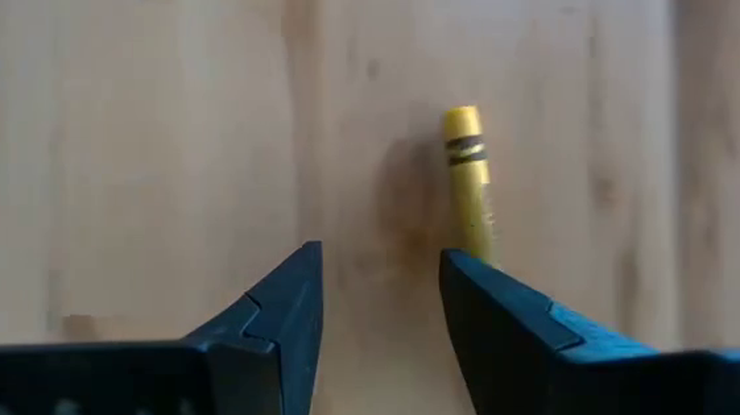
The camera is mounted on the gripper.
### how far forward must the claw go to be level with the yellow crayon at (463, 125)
1.2 cm.

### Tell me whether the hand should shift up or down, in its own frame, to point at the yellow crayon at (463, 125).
Go up.

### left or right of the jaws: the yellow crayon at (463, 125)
Confirmed: right.

